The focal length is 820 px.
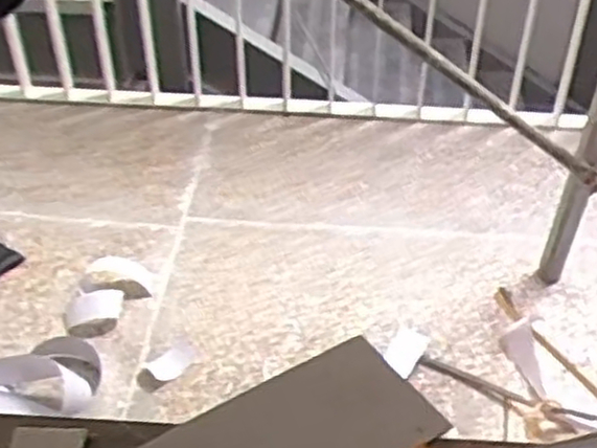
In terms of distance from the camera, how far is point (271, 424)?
0.61 m

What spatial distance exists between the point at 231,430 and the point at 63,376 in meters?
0.68

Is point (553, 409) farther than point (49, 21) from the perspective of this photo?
No

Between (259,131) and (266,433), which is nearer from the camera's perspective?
(266,433)

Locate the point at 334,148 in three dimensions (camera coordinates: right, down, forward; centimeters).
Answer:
(7.2, -15.4, 166.7)

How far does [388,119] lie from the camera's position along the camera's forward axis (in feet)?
5.63

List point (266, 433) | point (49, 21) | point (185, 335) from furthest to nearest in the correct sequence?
point (49, 21), point (185, 335), point (266, 433)

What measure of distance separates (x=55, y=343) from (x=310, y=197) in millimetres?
550

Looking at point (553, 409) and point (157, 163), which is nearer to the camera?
point (553, 409)

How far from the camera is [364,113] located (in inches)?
69.14

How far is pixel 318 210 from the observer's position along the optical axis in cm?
154.9

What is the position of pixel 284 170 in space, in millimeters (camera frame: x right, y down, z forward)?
(-27, -106, 1619)

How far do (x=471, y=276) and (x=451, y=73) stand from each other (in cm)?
39.4

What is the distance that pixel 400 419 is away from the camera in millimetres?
615

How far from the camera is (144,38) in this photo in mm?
2636

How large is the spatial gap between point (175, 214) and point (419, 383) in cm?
57.8

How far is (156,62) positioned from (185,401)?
5.623 feet

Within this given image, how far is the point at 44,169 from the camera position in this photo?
5.406 ft

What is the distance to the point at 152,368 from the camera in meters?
1.27

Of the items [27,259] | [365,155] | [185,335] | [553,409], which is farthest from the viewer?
[365,155]

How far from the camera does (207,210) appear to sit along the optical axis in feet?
5.10

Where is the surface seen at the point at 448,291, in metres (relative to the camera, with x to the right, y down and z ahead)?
(0.251, 0.113, 1.382)

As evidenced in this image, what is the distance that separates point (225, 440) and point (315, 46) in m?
2.23
